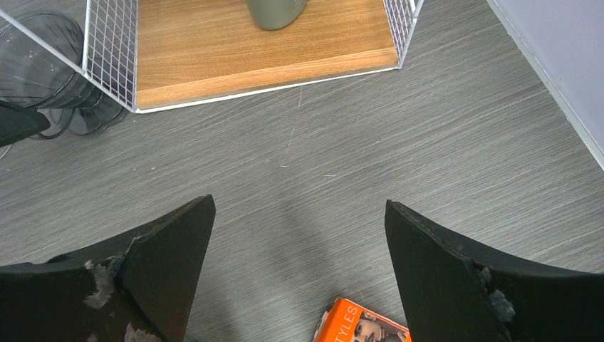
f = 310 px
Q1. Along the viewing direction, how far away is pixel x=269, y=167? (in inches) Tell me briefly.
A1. Pixel x=269, y=167 has a depth from the camera of 12.6 in.

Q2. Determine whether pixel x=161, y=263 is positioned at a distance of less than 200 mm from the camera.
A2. Yes.

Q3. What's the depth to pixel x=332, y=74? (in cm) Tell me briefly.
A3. Along the camera's viewing axis, pixel x=332, y=74 is 33.0 cm out.

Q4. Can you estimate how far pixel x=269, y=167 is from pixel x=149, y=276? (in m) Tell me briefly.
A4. Measured point to point, pixel x=149, y=276 and pixel x=269, y=167 are 0.233 m apart.

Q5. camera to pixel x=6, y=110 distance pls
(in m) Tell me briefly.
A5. In this image, the depth of pixel x=6, y=110 is roughly 0.259 m.

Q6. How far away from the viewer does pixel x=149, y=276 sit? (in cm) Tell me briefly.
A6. In this image, the depth of pixel x=149, y=276 is roughly 9.0 cm.

